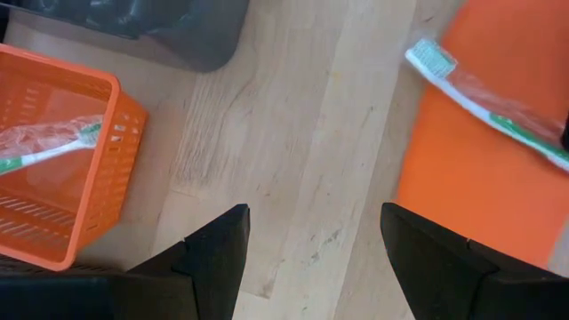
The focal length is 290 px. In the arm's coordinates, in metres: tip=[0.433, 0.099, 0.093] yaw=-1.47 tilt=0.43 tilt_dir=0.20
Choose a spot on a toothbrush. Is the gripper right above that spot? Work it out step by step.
Toothbrush: at (87, 137)
Spot straight below the gripper: (308, 200)
Offset right in the image: about -0.148 m
Offset up in the image: about 0.043 m
Image right, in the arm's axes = (cos(yaw), sin(yaw)) = (cos(-1.47), sin(-1.47)) = (0.101, -0.995)
Image up, in the arm's axes = (-sin(yaw), cos(yaw)) = (0.995, 0.101)
Move = offset right * image right + offset up * image up = -0.148 * (0.101, -0.995) + 0.043 * (0.995, 0.101) = (0.028, 0.152) m
New position = tip + move = (0.433, 0.099) + (0.028, 0.152) = (0.461, 0.251) m
Distance to move = sqrt(0.028^2 + 0.152^2) = 0.155 m
Lined up (within 0.02 m)? 0.155 >= 0.02, so no
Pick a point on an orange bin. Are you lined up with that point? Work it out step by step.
Orange bin: at (62, 196)
Spot straight below the gripper: (308, 200)
Offset right in the image: about -0.184 m
Offset up in the image: about 0.003 m
Image right, in the arm's axes = (cos(yaw), sin(yaw)) = (cos(-1.47), sin(-1.47)) = (0.101, -0.995)
Image up, in the arm's axes = (-sin(yaw), cos(yaw)) = (0.995, 0.101)
Move = offset right * image right + offset up * image up = -0.184 * (0.101, -0.995) + 0.003 * (0.995, 0.101) = (-0.016, 0.183) m
New position = tip + move = (0.433, 0.099) + (-0.016, 0.183) = (0.417, 0.282) m
Distance to move = sqrt((-0.016)^2 + 0.183^2) = 0.184 m
Lined up (within 0.02 m)? 0.184 >= 0.02, so no
